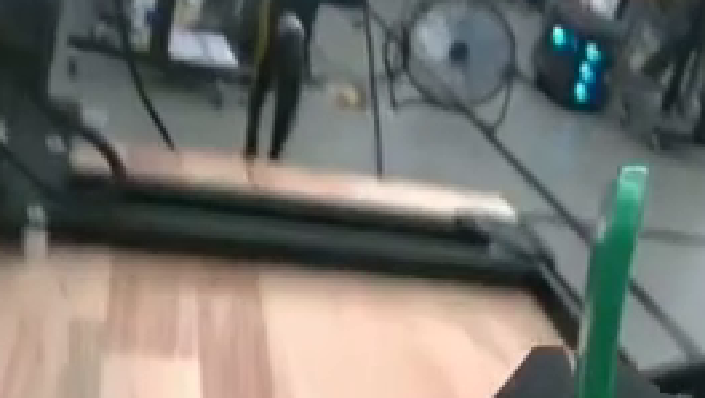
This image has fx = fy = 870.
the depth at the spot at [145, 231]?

approximately 533 mm

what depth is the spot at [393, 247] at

approximately 578 mm

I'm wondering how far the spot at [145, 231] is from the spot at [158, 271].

approximately 27 mm

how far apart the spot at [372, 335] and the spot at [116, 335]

approximately 139 mm

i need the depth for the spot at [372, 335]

approximately 506 mm

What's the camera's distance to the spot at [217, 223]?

approximately 550 mm

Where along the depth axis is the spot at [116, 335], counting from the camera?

approximately 457 mm

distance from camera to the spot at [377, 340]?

approximately 501 mm

